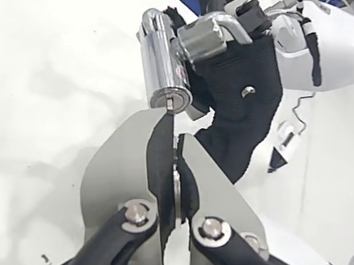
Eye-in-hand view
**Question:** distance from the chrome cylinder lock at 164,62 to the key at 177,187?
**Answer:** 60 mm

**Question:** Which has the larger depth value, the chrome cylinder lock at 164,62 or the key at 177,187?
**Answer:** The chrome cylinder lock

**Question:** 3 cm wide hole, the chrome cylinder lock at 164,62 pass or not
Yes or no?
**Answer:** Yes

